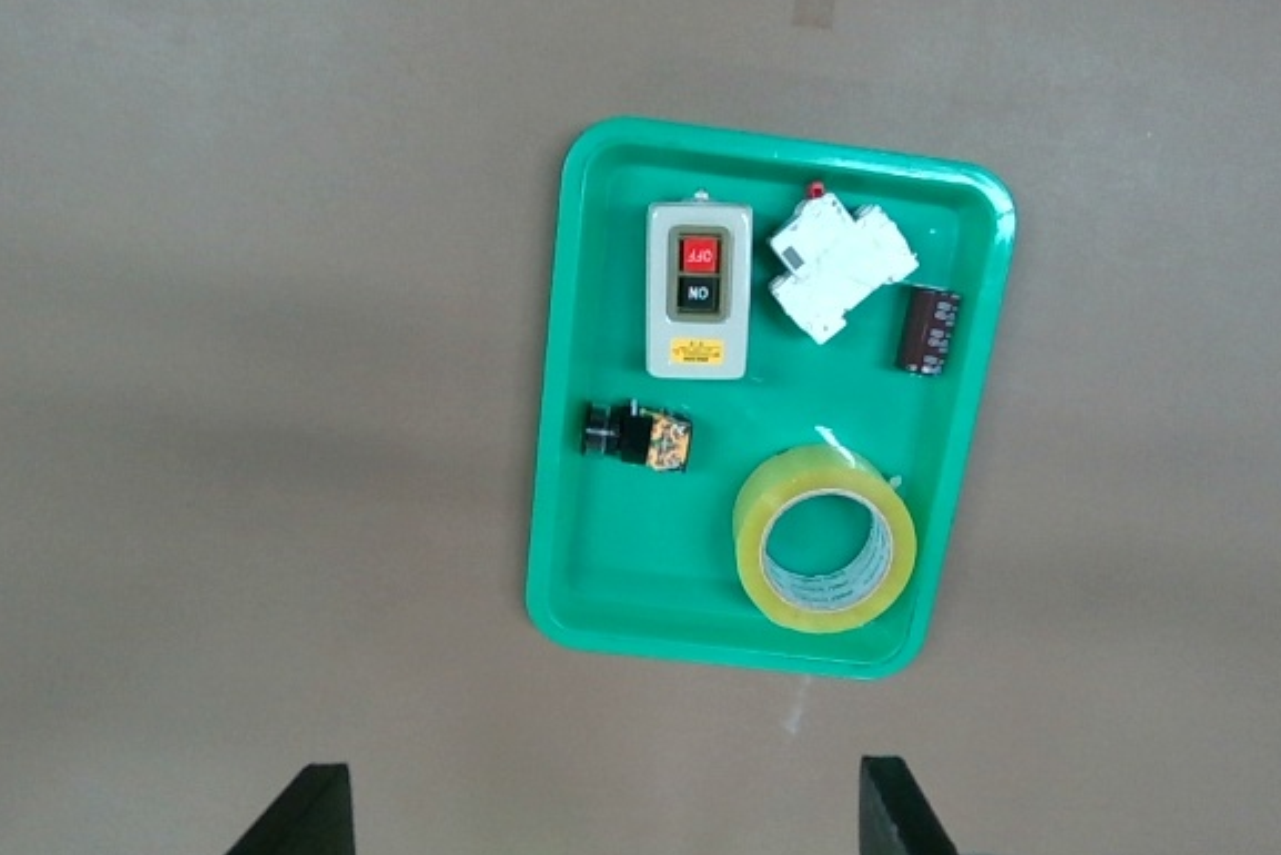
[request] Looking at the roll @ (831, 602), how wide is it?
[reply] 11.0 cm
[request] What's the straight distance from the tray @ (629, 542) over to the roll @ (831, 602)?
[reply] 13.8 cm
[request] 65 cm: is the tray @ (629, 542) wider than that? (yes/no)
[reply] No
